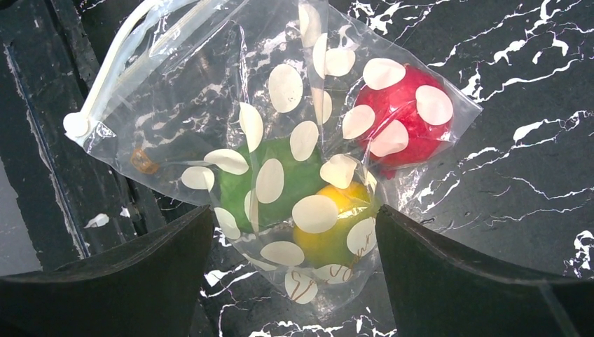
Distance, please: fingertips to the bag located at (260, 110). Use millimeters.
66 mm.
